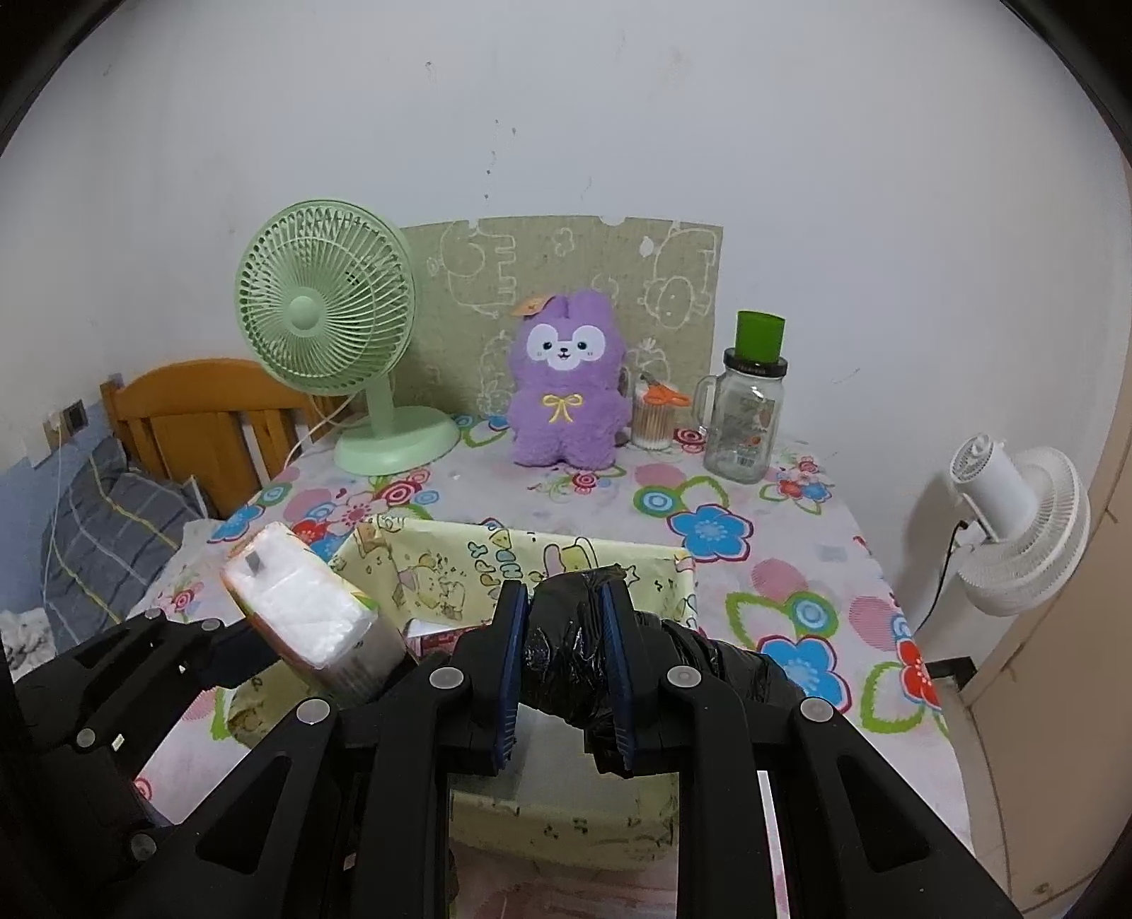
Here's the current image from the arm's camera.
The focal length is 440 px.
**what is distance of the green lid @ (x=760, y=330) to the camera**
39.1cm from the camera.

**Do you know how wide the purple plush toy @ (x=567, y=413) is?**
Approximately 12.1cm.

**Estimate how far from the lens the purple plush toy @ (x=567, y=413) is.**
About 47.0cm.

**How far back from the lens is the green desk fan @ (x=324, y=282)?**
The depth is 33.4cm.

